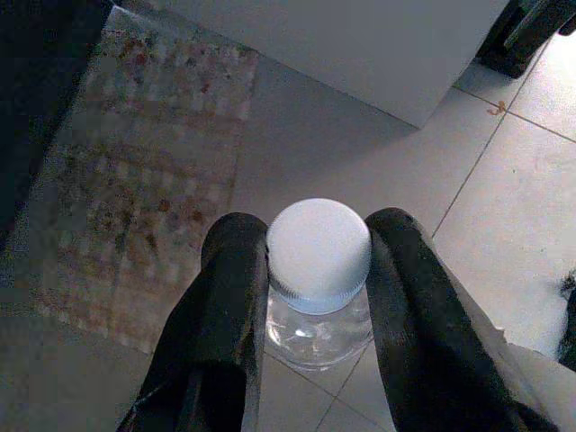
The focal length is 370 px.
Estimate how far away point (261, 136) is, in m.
0.67
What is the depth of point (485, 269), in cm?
59.9
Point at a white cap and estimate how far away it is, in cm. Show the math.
Position in the image: (319, 238)
Opposite edges: (318, 199), (318, 314)
Size in pixels = 314 - 199 = 115 px
True size: about 2.9 cm
Depth = focal length * true size / size in pixels = 370 * 2.9 / 115 = 9.3 cm
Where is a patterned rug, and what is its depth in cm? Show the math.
Position in the image: (140, 162)
Opposite edges: (83, 328), (190, 38)
Size in pixels = sqrt((190 - 83)^2 + (328 - 38)^2) = 309 px
True size: about 61.0 cm
Depth = focal length * true size / size in pixels = 370 * 61.0 / 309 = 73.0 cm
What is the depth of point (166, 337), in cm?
6.3
